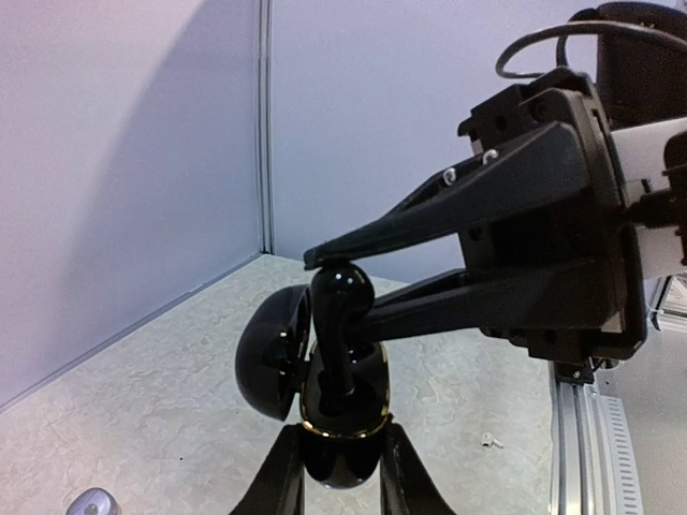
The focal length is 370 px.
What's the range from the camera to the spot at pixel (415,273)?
Approximately 86.5 cm.
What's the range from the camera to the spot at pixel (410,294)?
Approximately 11.1 cm.
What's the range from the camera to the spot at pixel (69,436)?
Approximately 35.3 cm.
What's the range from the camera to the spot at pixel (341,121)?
Approximately 82.6 cm.
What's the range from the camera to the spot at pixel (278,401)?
Approximately 7.6 cm.
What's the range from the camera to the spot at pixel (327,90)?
Approximately 81.4 cm.
